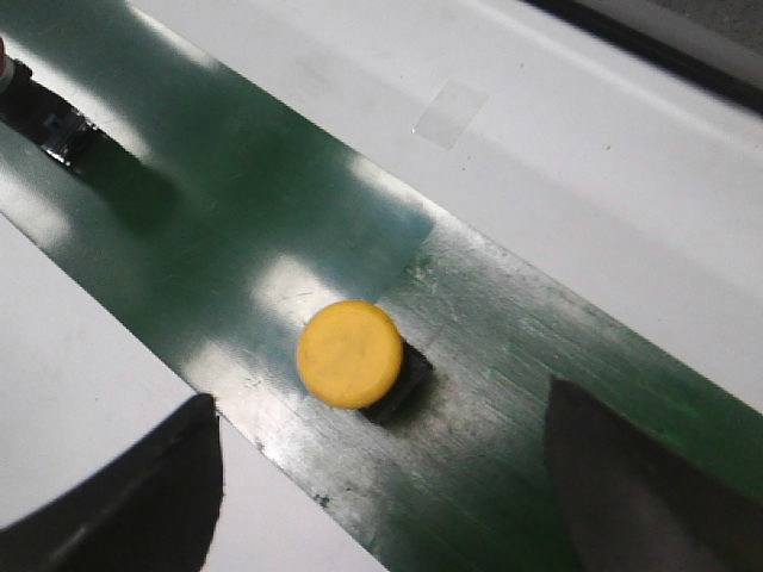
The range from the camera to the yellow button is 21.2 cm.
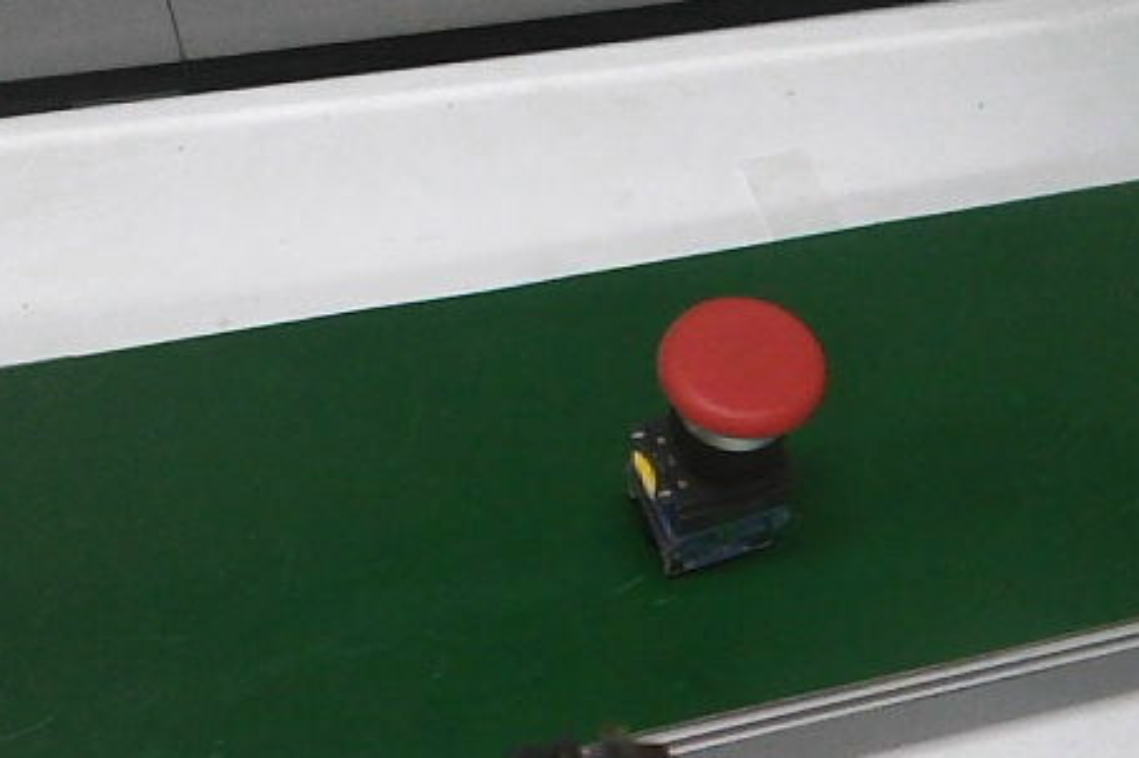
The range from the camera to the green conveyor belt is 31.8 cm.
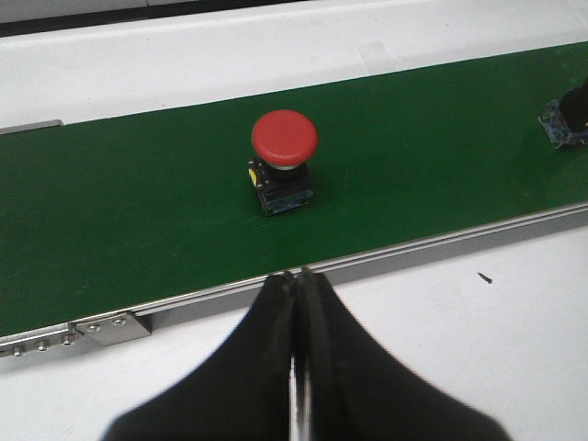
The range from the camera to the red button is 25.1 cm.
